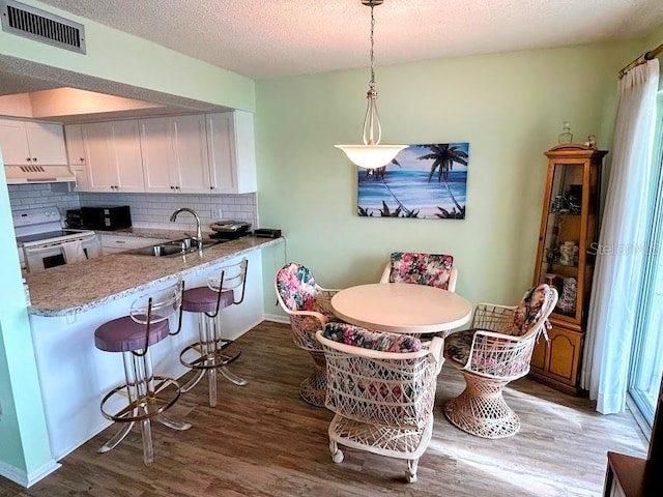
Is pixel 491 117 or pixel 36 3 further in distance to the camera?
pixel 491 117

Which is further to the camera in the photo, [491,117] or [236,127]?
[236,127]

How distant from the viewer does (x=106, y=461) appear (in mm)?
2318

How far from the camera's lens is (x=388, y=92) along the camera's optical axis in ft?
11.7

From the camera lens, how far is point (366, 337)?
195 cm

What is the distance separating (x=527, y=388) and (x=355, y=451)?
1.56 metres

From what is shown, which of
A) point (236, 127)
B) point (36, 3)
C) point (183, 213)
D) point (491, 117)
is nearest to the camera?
point (36, 3)

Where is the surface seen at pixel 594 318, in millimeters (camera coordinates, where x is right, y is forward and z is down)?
(1866, 2797, 497)

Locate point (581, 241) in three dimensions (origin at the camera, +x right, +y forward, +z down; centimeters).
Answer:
(183, 287, -5)

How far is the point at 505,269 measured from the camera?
11.3 ft

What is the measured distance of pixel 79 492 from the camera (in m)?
2.09

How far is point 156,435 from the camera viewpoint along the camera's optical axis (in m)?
2.54

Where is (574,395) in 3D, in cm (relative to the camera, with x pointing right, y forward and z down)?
(183, 296, 110)

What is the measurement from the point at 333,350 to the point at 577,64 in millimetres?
2862

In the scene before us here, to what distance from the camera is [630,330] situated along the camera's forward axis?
8.63 ft

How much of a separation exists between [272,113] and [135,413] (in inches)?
117

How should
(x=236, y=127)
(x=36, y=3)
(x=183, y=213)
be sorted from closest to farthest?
(x=36, y=3)
(x=236, y=127)
(x=183, y=213)

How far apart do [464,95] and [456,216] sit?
103cm

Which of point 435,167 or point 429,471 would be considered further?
point 435,167

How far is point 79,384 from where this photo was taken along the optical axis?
2.44 metres

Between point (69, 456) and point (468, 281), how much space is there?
10.5ft

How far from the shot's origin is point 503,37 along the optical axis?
2811 mm

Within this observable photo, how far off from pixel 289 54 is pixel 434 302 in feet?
7.35
